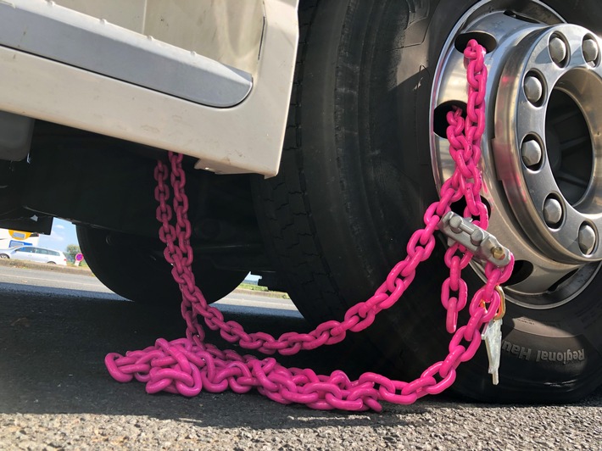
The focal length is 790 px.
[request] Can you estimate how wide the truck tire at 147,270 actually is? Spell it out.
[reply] Thirty-two centimetres.
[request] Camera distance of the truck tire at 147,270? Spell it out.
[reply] Three hundred eighty-two centimetres.
